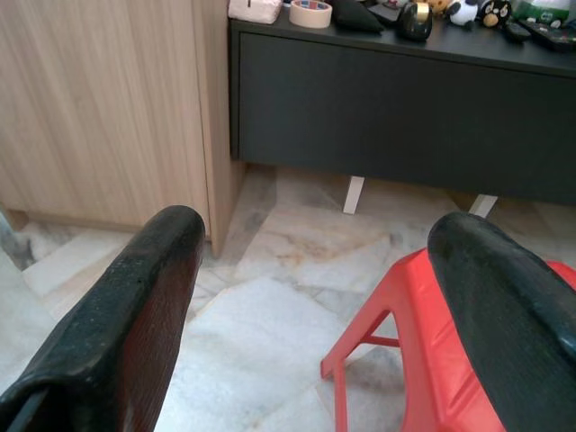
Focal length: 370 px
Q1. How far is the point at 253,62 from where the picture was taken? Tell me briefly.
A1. The point at 253,62 appears at a camera distance of 81.0 centimeters.

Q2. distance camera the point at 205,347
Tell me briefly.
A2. The point at 205,347 has a depth from the camera of 82.7 centimeters.

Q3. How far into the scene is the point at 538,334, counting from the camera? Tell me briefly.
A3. The camera is separated from the point at 538,334 by 6.1 centimeters.

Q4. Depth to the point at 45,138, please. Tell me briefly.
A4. From where the picture was taken, the point at 45,138 is about 78.8 centimeters away.

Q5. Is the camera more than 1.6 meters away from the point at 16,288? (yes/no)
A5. No

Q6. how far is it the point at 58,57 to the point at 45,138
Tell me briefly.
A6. Going straight from the point at 58,57 to the point at 45,138 covers 20.3 centimeters.

